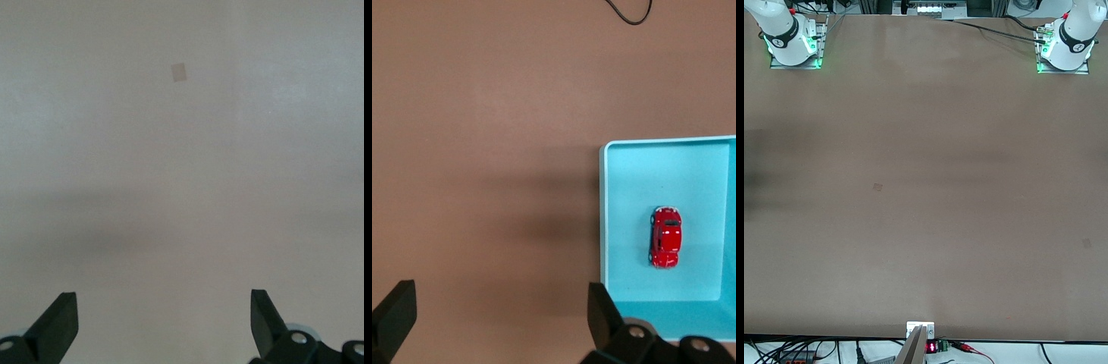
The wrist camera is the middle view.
> real length of the toy near <667, 237>? Use cm. Tell me briefly.
close to 10.7 cm
> Please report the distance between the lens and the toy near <667, 237>. Use cm. Tell me briefly.
It's 49.3 cm away.
> Give me the depth of the box near <604, 219>. Use cm. Tell me briefly.
About 44.7 cm.
